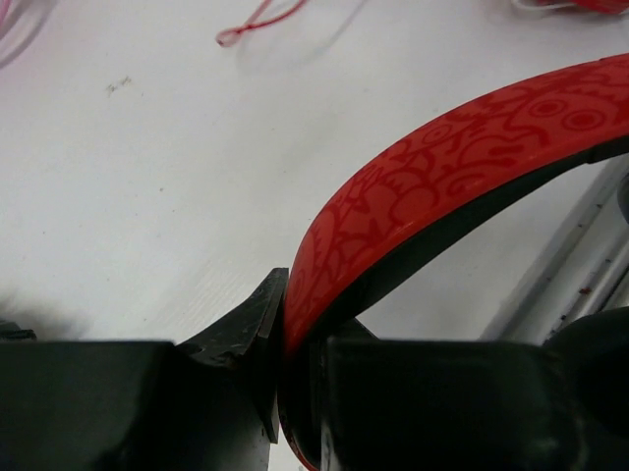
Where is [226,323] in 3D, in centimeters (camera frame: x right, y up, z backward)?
(-2.1, -2.0, -9.3)

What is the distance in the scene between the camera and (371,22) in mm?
348

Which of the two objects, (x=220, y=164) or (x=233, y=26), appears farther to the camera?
(x=233, y=26)

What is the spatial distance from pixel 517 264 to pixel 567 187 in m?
0.08

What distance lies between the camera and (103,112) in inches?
13.85

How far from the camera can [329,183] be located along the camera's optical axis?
322 millimetres

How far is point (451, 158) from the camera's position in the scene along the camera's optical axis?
72 mm

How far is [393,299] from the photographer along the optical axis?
0.30m

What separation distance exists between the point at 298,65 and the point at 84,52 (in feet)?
0.68

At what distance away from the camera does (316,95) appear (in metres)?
0.34

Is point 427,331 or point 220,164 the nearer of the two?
point 427,331

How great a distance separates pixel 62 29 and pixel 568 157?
0.46 metres

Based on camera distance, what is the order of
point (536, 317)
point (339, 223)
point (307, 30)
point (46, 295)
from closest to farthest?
point (339, 223) → point (536, 317) → point (46, 295) → point (307, 30)

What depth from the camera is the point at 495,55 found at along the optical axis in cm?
33.2

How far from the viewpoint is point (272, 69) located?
346 mm

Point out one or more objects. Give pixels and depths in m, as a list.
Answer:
- headphones [442,167]: 0.072 m
- white desk [148,196]: 0.333 m

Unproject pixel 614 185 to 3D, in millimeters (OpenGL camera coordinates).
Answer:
(240, 43, -305)

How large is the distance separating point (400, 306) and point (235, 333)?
23.2 cm
